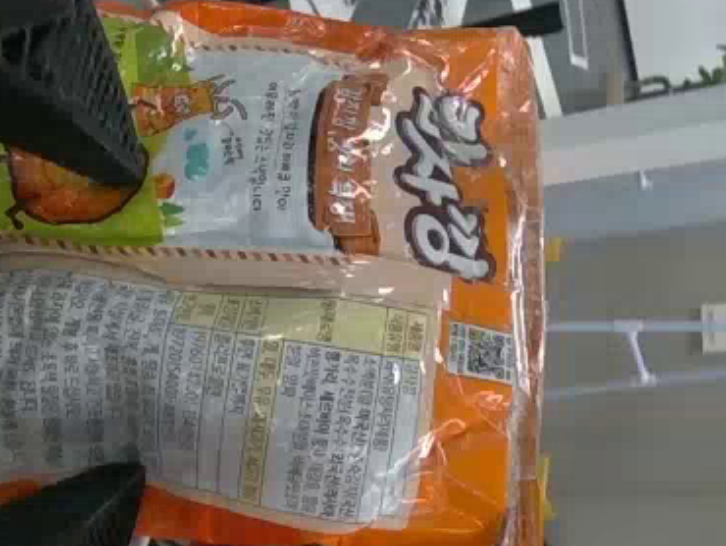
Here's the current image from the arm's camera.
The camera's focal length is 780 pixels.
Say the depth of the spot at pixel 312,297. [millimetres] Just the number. 181
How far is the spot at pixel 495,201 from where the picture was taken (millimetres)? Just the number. 193
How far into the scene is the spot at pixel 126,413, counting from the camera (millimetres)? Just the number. 177
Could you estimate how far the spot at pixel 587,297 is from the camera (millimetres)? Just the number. 1726
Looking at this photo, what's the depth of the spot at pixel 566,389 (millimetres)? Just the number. 1476
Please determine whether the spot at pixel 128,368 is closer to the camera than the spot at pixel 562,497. Yes
